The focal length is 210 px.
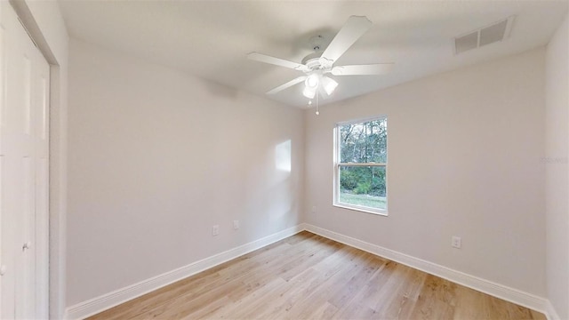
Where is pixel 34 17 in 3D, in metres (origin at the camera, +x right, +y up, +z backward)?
(-1.19, 0.68, -1.01)

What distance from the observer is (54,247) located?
1.40m

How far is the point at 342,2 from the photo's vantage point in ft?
4.36

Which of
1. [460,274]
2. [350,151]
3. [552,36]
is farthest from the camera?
[350,151]

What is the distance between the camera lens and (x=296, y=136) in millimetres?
3695

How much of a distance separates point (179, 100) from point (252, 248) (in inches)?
83.3

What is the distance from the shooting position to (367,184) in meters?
3.10

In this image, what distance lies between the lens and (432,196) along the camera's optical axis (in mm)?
2412

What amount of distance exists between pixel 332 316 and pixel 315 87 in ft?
6.27

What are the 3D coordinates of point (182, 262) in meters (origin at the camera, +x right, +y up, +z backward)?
(-1.10, -1.11, -2.29)

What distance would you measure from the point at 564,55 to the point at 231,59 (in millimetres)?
2513

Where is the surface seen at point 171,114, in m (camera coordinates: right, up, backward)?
(-1.18, 0.48, -2.21)

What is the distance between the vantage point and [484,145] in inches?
82.0

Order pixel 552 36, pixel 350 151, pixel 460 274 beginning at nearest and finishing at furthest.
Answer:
pixel 552 36, pixel 460 274, pixel 350 151

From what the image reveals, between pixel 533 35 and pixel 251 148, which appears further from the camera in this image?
pixel 251 148

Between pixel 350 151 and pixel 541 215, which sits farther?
pixel 350 151

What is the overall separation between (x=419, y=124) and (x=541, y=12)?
1.25m

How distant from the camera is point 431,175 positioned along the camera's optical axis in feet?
7.93

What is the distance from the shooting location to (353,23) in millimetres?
1132

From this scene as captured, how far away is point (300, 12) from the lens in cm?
140

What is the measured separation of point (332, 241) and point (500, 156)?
88.8 inches

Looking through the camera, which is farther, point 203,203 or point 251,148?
point 251,148

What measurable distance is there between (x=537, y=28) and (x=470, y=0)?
75 cm
